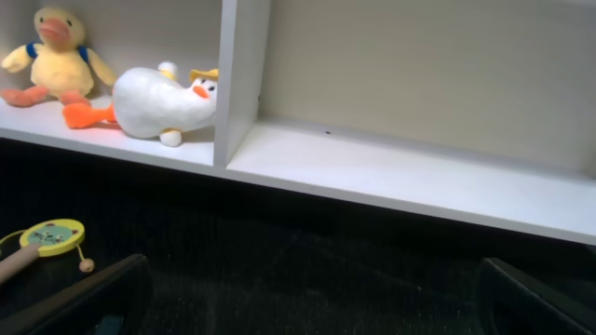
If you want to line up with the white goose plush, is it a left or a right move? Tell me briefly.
Left, judging by the image.
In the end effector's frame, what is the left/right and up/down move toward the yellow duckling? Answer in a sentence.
Move the gripper 31.3 cm left and 2.6 cm up.
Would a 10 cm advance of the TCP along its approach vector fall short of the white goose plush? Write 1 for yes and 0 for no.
1
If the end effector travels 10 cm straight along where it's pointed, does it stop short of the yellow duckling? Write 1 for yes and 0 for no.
1
